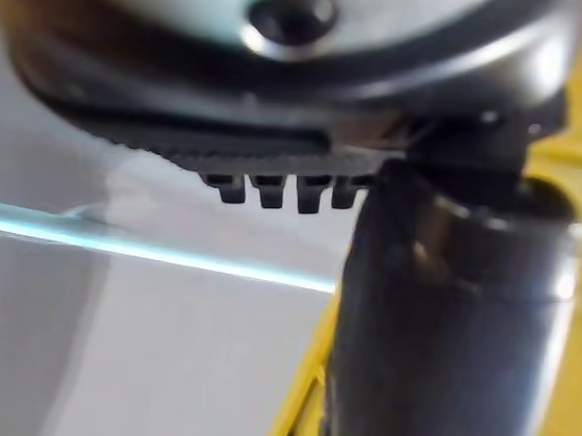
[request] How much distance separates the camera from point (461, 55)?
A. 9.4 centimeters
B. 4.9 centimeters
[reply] B
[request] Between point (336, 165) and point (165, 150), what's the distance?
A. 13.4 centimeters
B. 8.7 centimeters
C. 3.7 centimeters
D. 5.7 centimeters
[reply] C
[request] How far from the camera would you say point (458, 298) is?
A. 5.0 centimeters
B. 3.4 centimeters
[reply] A
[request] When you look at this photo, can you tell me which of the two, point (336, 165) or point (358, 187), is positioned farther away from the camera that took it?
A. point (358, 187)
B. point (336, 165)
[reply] A
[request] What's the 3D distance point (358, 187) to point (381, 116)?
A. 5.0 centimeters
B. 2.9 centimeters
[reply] A
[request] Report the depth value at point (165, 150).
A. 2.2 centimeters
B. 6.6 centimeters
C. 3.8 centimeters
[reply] B
